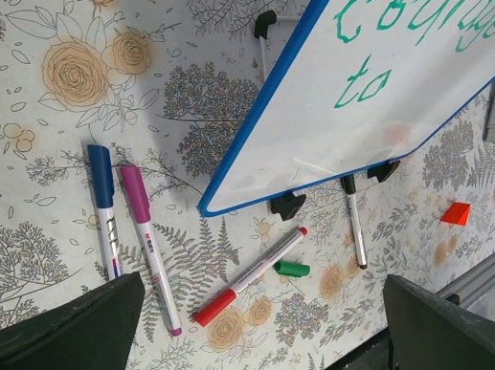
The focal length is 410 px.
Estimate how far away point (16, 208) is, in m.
0.247
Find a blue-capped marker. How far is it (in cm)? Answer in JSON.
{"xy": [97, 151], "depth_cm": 26.2}
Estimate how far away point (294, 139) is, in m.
0.275
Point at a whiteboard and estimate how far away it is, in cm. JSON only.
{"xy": [388, 60], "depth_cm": 24.8}
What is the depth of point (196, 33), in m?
0.302
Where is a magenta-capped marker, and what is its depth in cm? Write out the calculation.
Position in the image: (131, 174)
Endpoints: (128, 165), (145, 222)
Apparent size = sqrt((145 - 128)**2 + (222 - 165)**2) = 59 px
Physical size ~ 4.1 cm
Depth = focal length * physical size / apparent size = 410 * 4.1 / 59 = 28.5 cm
